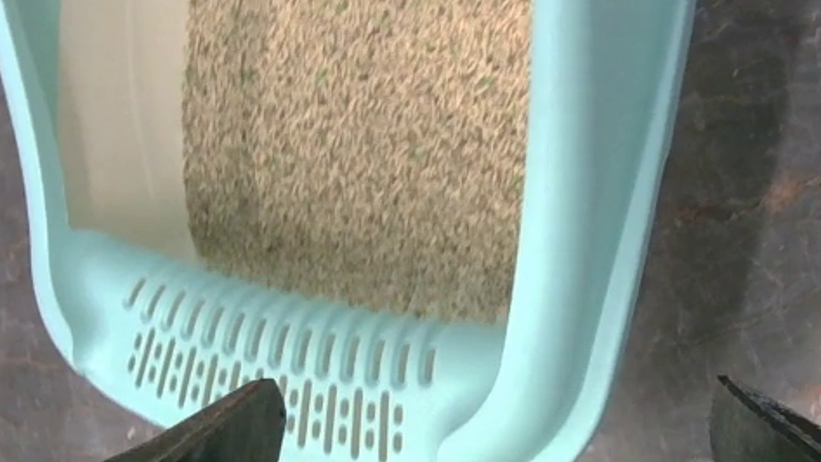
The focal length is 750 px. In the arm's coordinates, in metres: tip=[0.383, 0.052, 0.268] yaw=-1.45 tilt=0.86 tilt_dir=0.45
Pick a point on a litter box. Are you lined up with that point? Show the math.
Litter box: pixel (443, 412)
Spot straight below the gripper: (672, 303)
Gap right in the image ~ -0.082 m
Gap up in the image ~ -0.040 m
Image right, in the arm's axes = (cos(yaw), sin(yaw)) = (cos(-1.45), sin(-1.45)) = (0.121, -0.993)
Image up, in the arm's axes = (-sin(yaw), cos(yaw)) = (0.993, 0.121)
Move = gap right * image right + gap up * image up = -0.082 * (0.121, -0.993) + (-0.040) * (0.993, 0.121) = (-0.050, 0.077) m
Target = tip + move = (0.383, 0.052) + (-0.050, 0.077) = (0.333, 0.129) m
Length of the move = sqrt((-0.050)**2 + 0.077**2) = 0.092 m
Lined up (within 0.02 m)? 0.092 >= 0.02, so no
